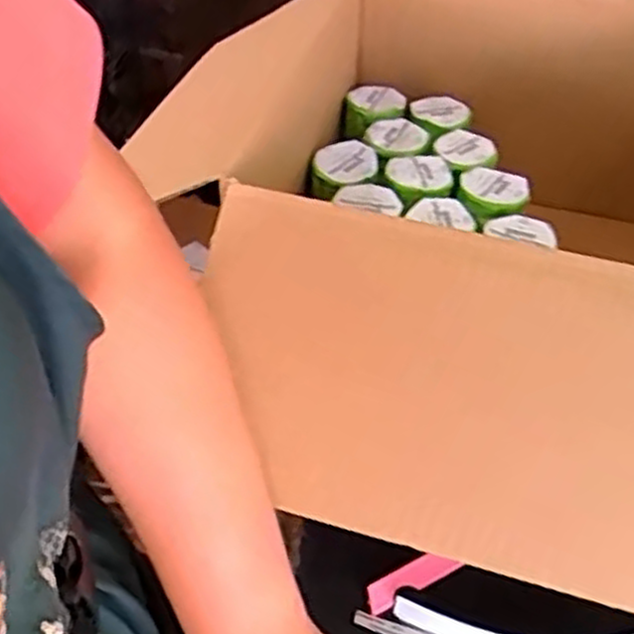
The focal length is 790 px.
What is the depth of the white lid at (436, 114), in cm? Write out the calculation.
Edge pixels: (412, 120), (469, 107)
Physical span ≈ 5.1 cm
Span in pixels = sqrt((469 - 412)^2 + (120 - 107)^2) = 58 px
Depth = focal length * physical span / span in pixels = 790 * 5.1 / 58 = 69.5 cm
